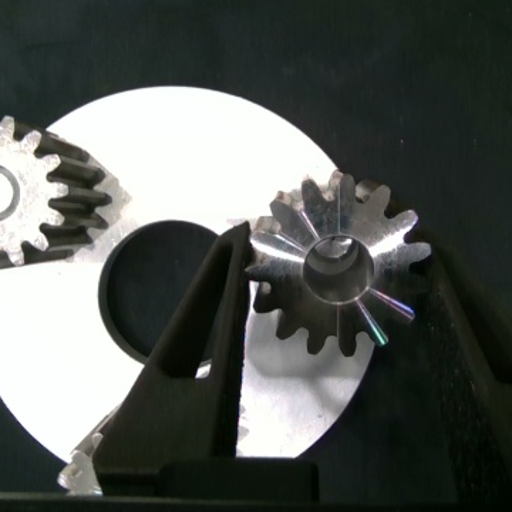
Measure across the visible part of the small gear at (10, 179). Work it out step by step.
Physical size ≈ 3.9 cm
Endpoints: (3, 118), (20, 265)
Apparent size = √((20 - 3)² + (265 - 118)²) = 148 px
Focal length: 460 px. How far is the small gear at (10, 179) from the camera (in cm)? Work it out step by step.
Distance from the camera = focal length × physical size / apparent size = 460 × 3.9 / 148 = 12.1 cm
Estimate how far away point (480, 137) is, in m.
0.159
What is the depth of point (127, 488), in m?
0.066
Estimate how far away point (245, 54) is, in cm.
15.6
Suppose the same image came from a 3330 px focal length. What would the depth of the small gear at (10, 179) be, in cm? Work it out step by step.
Distance from the camera = focal length × physical size / apparent size = 3330 × 3.9 / 148 = 87.8 cm
